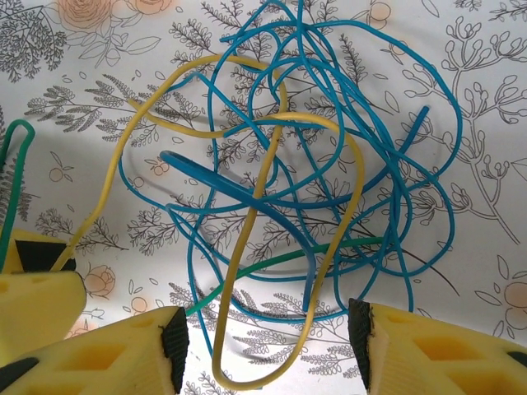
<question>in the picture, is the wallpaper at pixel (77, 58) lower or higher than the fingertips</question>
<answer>In the picture, the wallpaper at pixel (77, 58) appears higher than the fingertips.</answer>
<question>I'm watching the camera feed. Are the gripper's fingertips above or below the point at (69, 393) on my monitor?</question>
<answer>The gripper's fingertips appear above the point at (69, 393) in the picture.</answer>
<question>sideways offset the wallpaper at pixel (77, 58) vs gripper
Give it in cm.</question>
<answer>Approximately 10.7 centimeters to the left.</answer>
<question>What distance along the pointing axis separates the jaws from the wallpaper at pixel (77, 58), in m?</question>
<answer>About 0.128 meters, forward only.</answer>
